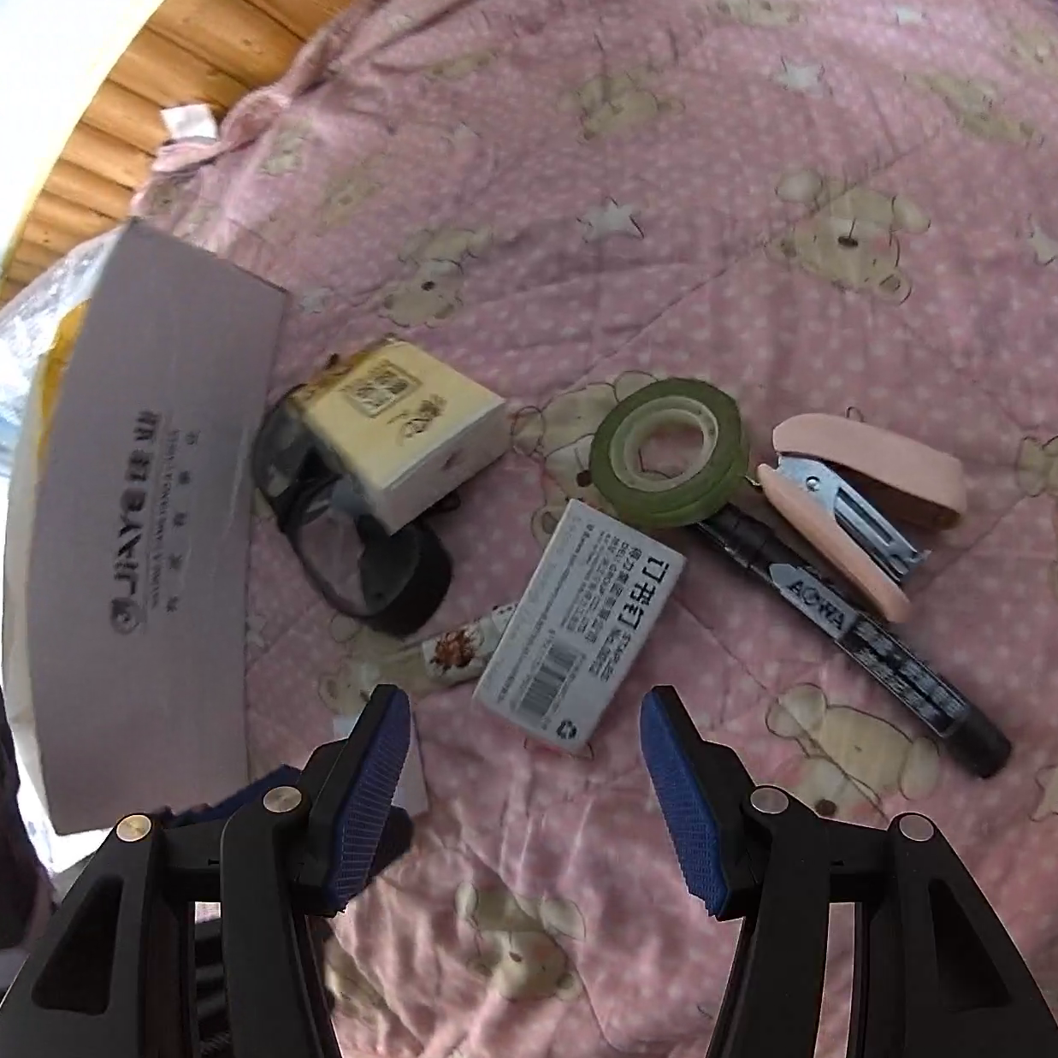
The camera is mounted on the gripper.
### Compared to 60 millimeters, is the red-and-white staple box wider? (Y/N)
N

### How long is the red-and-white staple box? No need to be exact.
67 millimeters

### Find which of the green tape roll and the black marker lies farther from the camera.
the green tape roll

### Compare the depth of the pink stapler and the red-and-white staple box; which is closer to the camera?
the pink stapler

